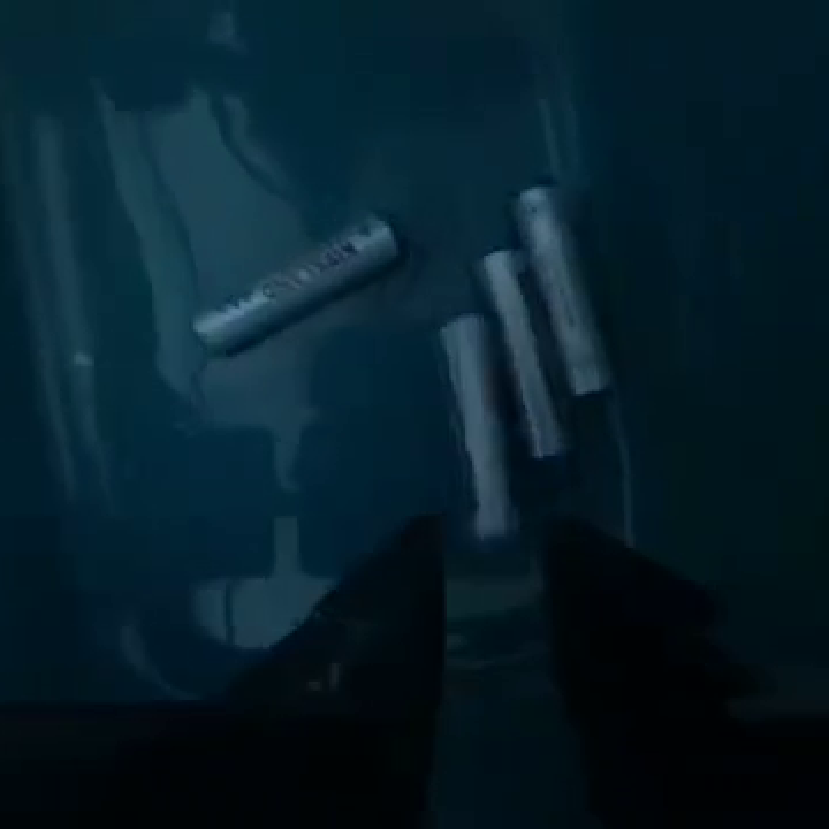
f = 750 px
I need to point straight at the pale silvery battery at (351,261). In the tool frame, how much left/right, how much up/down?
24 mm to the left and 33 mm up.
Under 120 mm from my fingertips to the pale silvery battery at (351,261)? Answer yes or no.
Yes.
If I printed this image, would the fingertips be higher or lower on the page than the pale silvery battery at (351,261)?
Lower.
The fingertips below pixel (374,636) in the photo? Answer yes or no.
No.
